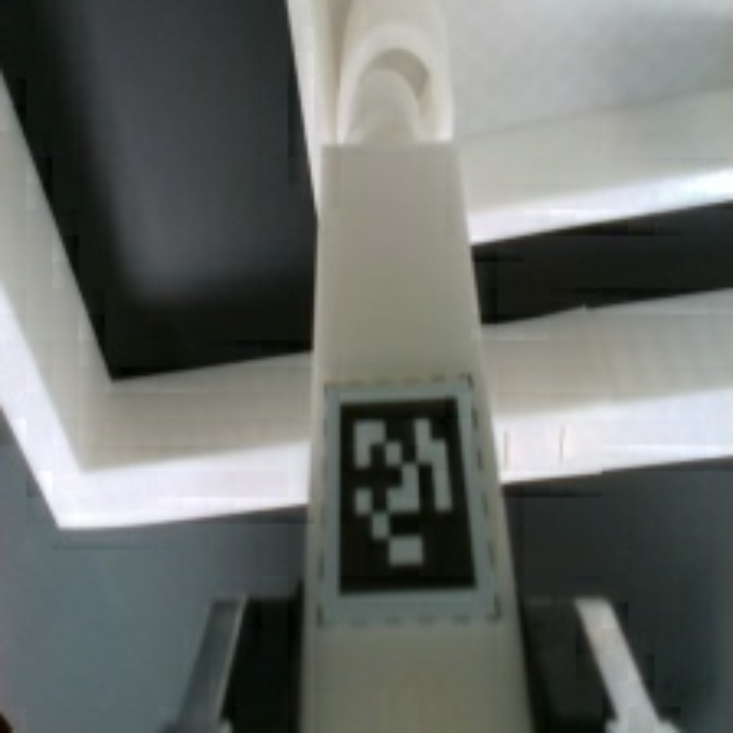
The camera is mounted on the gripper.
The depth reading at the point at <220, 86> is 17.6 cm.
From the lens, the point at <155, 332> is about 21.8 cm away.
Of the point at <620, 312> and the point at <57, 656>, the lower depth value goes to the point at <620, 312>.
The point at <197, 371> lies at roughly 22.5 cm from the camera.
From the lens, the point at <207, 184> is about 19.1 cm away.
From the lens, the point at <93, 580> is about 29.1 cm away.
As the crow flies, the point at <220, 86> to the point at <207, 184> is 2.4 cm.
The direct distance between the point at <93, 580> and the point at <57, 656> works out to 6.2 cm.
